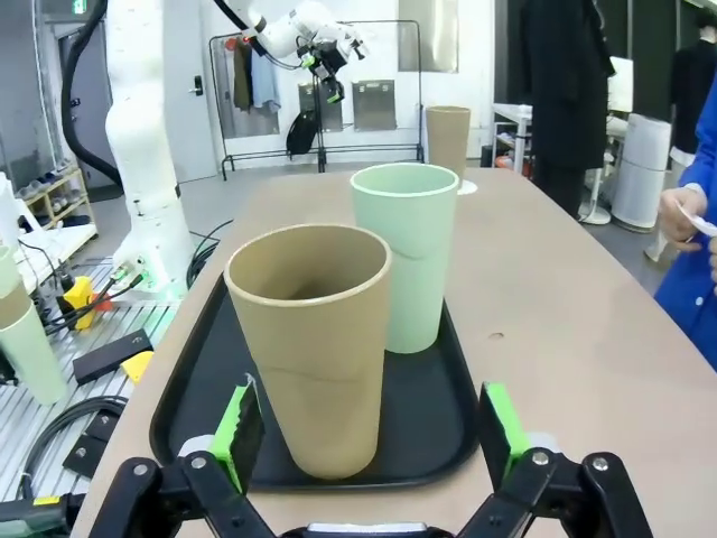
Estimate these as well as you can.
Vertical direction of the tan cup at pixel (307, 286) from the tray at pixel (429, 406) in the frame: up
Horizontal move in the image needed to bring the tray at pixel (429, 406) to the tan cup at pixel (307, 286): left.
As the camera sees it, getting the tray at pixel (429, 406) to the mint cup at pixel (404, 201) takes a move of 2 cm to the left, 16 cm up and 3 cm back.
